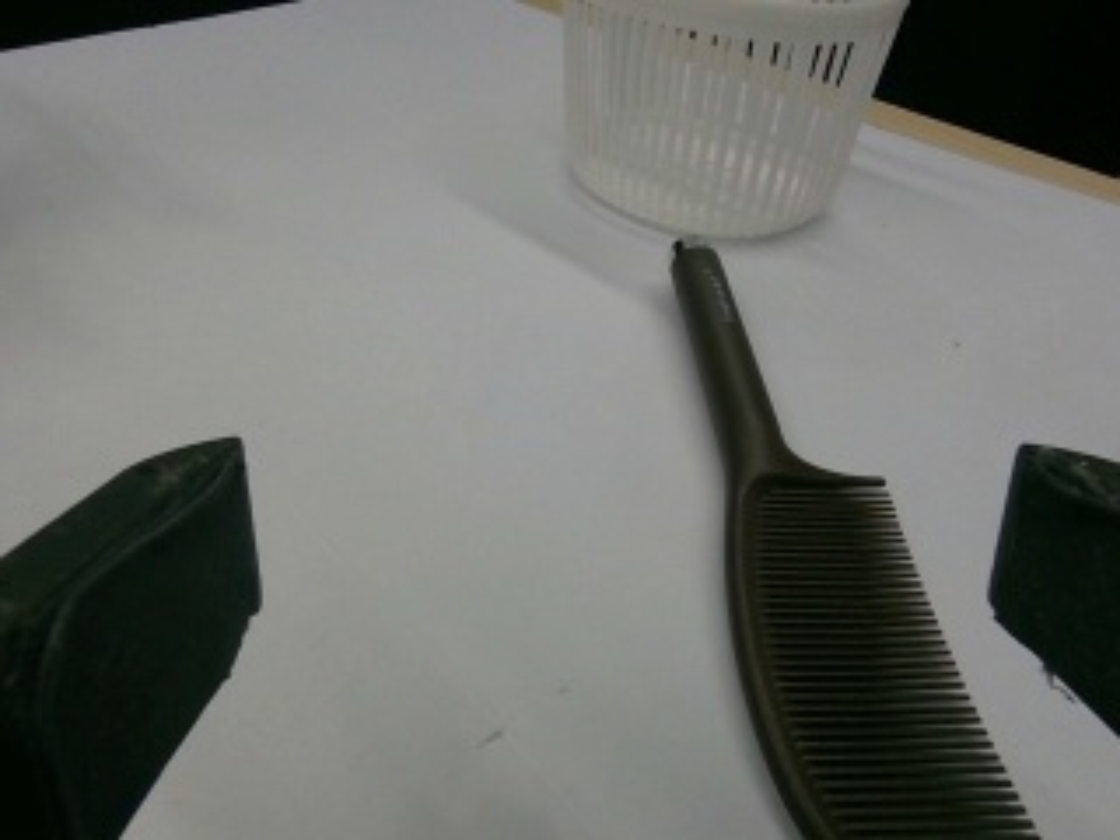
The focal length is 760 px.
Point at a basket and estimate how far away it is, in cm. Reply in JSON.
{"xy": [719, 106], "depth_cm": 28.2}
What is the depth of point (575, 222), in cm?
33.2
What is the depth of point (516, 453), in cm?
22.9
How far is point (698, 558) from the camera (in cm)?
20.2
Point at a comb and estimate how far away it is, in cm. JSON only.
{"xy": [841, 645], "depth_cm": 17.4}
